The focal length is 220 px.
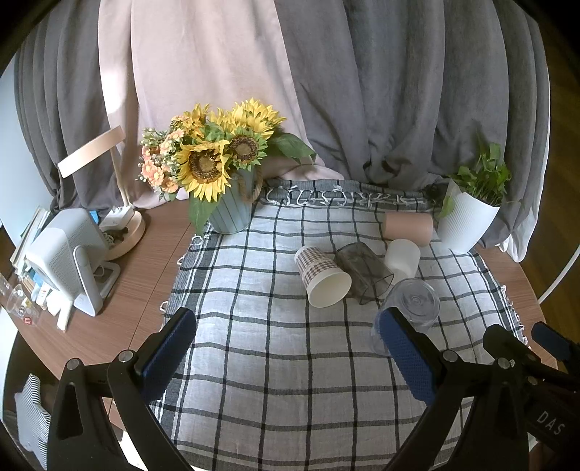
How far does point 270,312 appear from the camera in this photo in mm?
339

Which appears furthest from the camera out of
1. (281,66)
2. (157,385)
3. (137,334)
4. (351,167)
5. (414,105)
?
(351,167)

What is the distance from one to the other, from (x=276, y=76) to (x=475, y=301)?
2.076ft

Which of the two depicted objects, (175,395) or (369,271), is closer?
(175,395)

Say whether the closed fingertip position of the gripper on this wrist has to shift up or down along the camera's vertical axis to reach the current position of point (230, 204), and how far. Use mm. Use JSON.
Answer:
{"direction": "up", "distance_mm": 114}

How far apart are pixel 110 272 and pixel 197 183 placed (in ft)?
1.055

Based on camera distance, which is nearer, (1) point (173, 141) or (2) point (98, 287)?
(1) point (173, 141)

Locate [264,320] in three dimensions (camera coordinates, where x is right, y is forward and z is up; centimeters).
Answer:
(-3.5, 32.9, -11.7)

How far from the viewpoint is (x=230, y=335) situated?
1.023 feet

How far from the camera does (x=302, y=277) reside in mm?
347

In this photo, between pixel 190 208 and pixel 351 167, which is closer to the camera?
pixel 190 208

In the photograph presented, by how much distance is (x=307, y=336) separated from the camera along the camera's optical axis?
1.021 ft

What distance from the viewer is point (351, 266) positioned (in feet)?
1.156

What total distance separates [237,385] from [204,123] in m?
0.391

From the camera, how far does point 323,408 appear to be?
23.1 cm

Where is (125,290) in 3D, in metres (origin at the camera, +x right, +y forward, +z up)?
(-0.340, 0.370, -0.095)

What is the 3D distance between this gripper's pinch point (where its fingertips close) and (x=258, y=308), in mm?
229

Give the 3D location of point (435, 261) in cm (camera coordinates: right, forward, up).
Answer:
(32.3, 40.6, -3.4)

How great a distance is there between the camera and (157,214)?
564mm

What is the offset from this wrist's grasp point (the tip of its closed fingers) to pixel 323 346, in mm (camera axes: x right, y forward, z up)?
(54, 168, -112)

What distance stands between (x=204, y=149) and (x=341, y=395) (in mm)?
382

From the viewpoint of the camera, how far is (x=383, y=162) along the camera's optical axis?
0.500 meters

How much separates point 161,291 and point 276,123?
1.279 ft

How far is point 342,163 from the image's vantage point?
57.6 cm

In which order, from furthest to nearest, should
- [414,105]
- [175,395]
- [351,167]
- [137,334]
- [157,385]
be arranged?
[351,167] → [414,105] → [137,334] → [175,395] → [157,385]

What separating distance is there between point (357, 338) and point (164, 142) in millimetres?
423

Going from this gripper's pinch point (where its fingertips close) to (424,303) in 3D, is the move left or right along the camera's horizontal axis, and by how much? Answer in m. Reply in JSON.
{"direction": "right", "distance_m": 0.154}
